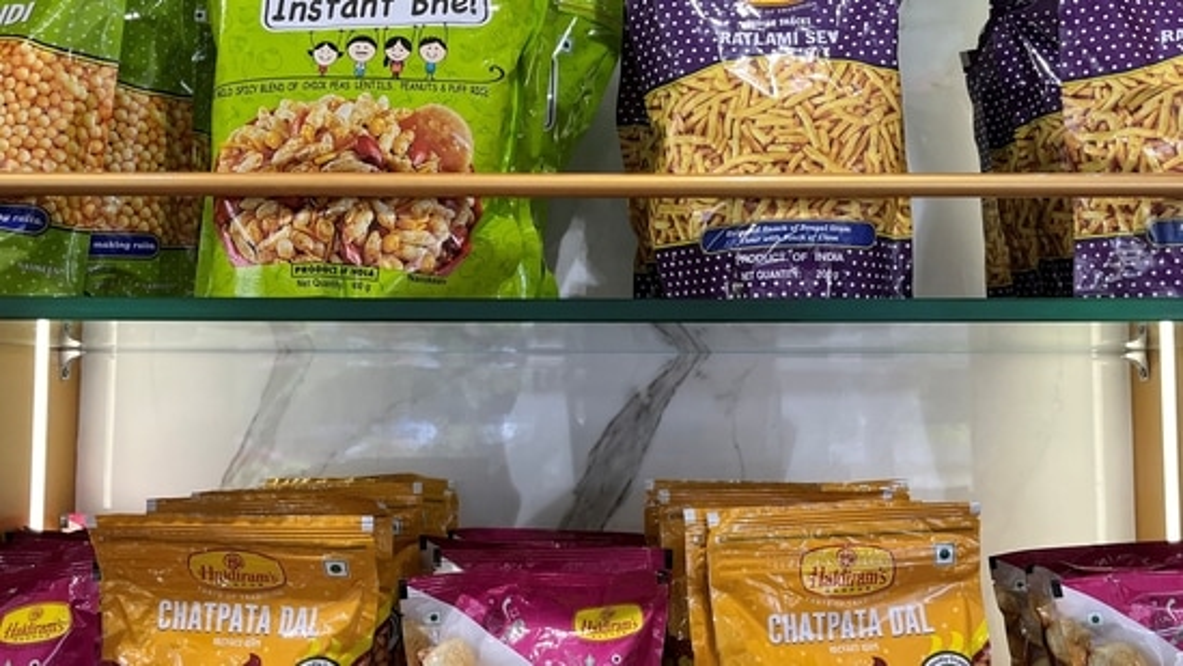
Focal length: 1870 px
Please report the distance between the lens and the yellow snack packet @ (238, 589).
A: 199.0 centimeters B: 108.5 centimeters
B
